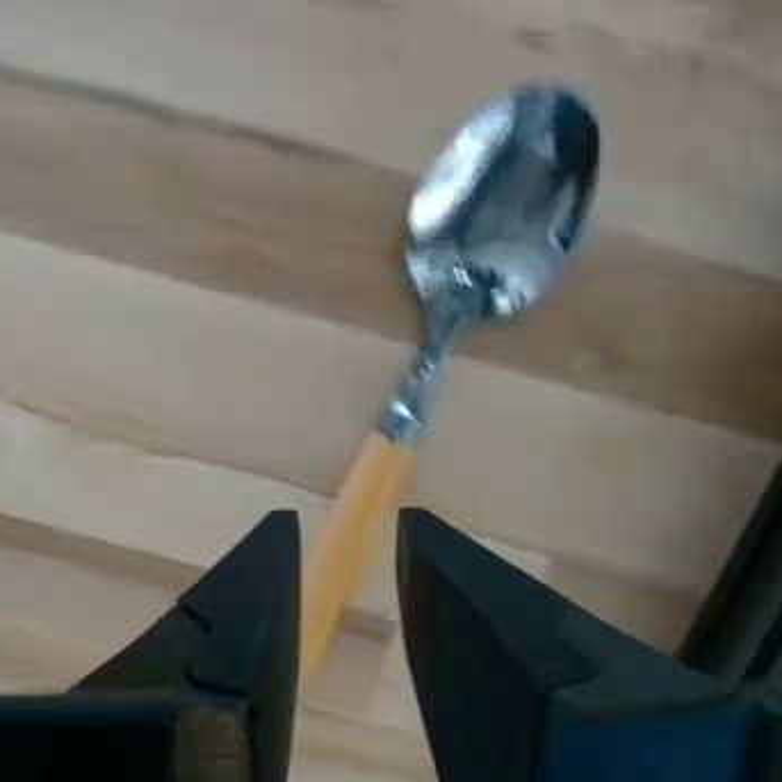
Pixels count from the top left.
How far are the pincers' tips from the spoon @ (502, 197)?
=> Approx. 11.3 centimeters.
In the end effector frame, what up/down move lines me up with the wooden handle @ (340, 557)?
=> Down by 6.9 centimeters.
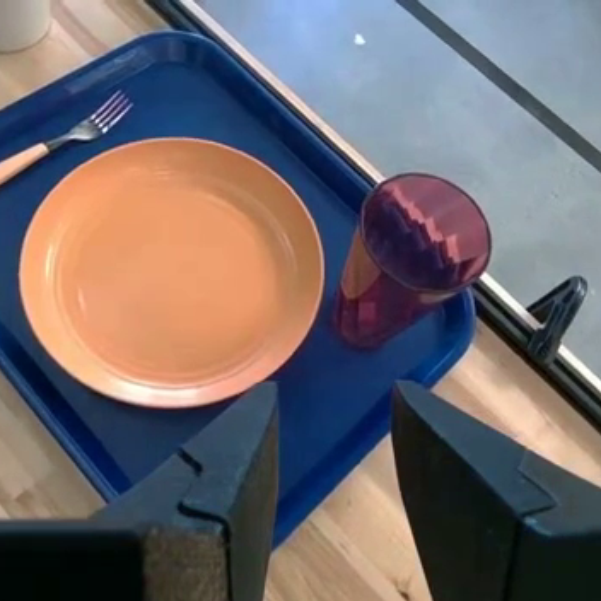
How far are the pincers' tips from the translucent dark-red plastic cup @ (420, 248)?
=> Approx. 26.4 centimeters.
